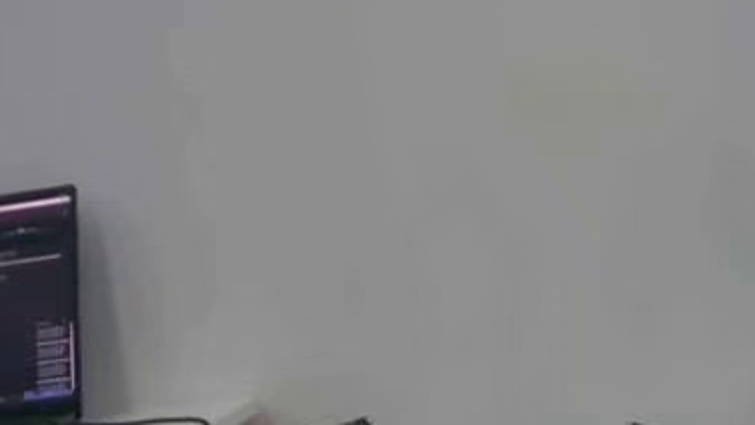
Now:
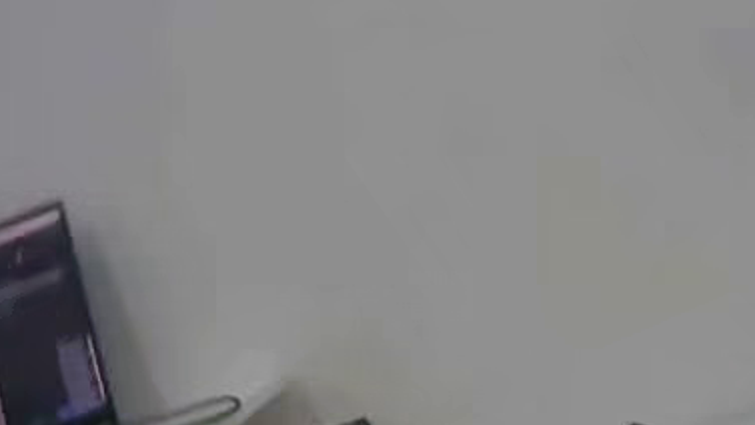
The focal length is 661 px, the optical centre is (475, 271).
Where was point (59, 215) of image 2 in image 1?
[69, 200]
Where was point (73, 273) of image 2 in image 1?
[70, 260]
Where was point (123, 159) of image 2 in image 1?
[145, 159]
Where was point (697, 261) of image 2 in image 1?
[680, 373]
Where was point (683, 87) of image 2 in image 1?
[698, 204]
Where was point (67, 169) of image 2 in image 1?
[87, 157]
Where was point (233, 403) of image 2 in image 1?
out of view
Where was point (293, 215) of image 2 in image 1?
[299, 248]
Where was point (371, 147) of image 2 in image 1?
[388, 198]
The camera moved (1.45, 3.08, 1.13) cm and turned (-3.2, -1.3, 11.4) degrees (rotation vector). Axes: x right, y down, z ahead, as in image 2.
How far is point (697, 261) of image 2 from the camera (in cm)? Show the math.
Same point in image 1: (680, 373)
Lens distortion: small
Corrected for the turn = (680, 373) rotated by (3.2, 1.3, -11.4) degrees = (708, 292)
Disparity in y = 292 - 261 = 31 px
Pixels from centre = 292 - 271 = 21 px
Depth = (focal length * move down - pixels from centre * move ahead) / disparity = (661 * 3.08 - 21 * 1.13) / 31 = (2035.88 - 23.73) / 31 = 2012.15 / 31 = 64.9 cm
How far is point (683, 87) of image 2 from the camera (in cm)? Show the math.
Same point in image 1: (698, 204)
Lens distortion: small
Corrected for the turn = (698, 204) rotated by (3.2, 1.3, -11.4) degrees = (695, 121)
Disparity in y = 121 - 87 = 34 px
Pixels from centre = 121 - 271 = -150 px
Depth = (focal length * move down - pixels from centre * move ahead) / disparity = (661 * 3.08 - (-150) * 1.13) / 34 = (2035.88 - (-169.5)) / 34 = 2205.38 / 34 = 64.9 cm
